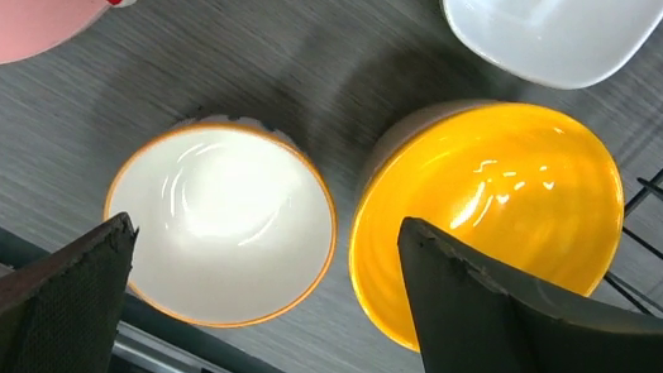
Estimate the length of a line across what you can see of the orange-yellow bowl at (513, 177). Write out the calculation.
True size ≈ 12.2 cm
Opposite edges: (350, 259), (617, 173)
Apparent size = √((617 - 350)² + (259 - 173)²) = 281 px
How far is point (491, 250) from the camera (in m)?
0.259
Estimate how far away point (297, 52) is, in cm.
26.3
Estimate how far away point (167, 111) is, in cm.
27.1
